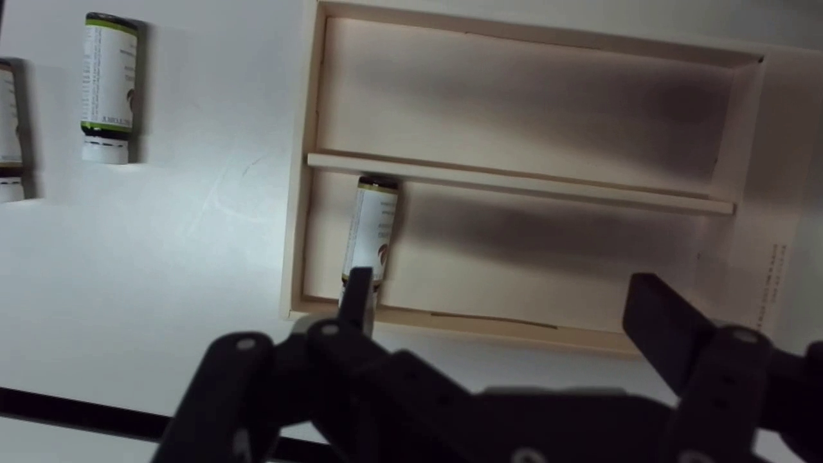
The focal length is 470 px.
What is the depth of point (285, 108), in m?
0.277
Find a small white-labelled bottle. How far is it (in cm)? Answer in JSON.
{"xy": [9, 121], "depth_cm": 26.2}
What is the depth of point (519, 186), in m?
0.275
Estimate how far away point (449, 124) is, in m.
0.279
